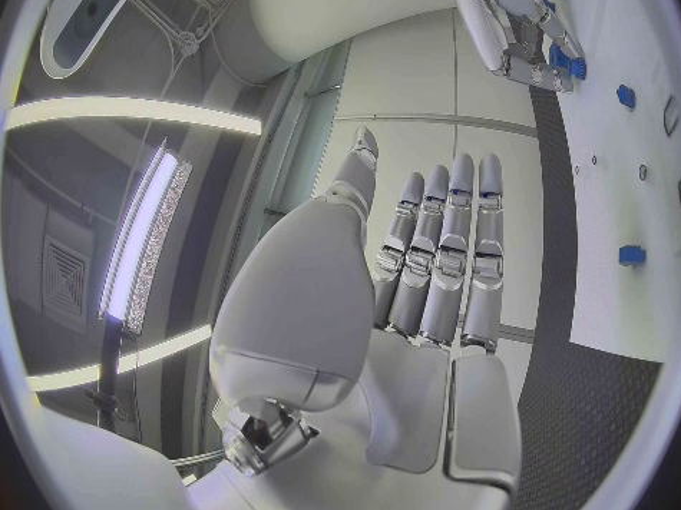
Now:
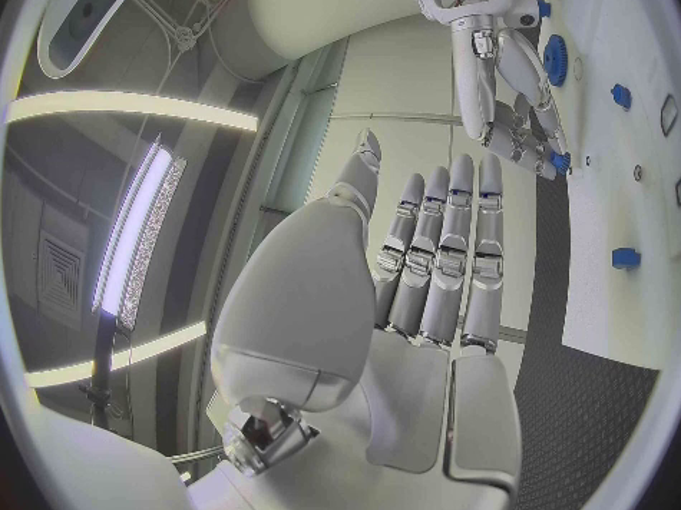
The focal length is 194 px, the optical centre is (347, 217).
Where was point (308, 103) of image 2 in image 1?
[312, 106]
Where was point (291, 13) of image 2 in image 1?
[293, 16]
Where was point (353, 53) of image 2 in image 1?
[355, 55]
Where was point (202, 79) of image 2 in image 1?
[206, 83]
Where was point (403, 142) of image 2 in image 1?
[407, 143]
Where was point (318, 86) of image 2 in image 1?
[321, 88]
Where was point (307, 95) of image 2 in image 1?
[310, 97]
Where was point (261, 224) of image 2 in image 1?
[265, 227]
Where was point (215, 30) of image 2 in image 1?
[218, 34]
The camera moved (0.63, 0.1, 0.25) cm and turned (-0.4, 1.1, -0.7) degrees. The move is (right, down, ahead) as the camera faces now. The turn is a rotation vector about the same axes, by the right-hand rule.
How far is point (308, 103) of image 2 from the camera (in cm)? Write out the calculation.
Match in image 1: (312, 106)
Lens distortion: too large to triangulate
Depth by eye ~ 201.1 cm
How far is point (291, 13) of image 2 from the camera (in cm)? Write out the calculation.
Match in image 1: (293, 16)
Lens distortion: too large to triangulate
Depth by eye ~ 116.4 cm
